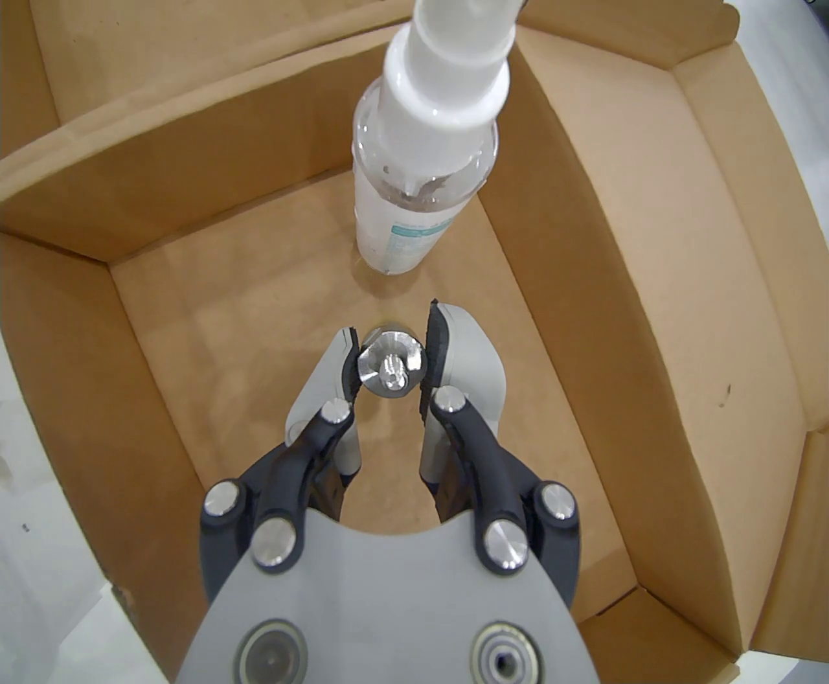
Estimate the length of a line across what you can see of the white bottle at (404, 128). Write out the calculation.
Real span ~ 3.9 cm
Edge pixels: (354, 119), (497, 145)
Apparent span = sqrt((497 - 354)**2 + (145 - 119)**2) = 145 px
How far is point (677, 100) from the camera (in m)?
0.202
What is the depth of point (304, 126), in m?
0.133
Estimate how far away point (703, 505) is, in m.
0.124
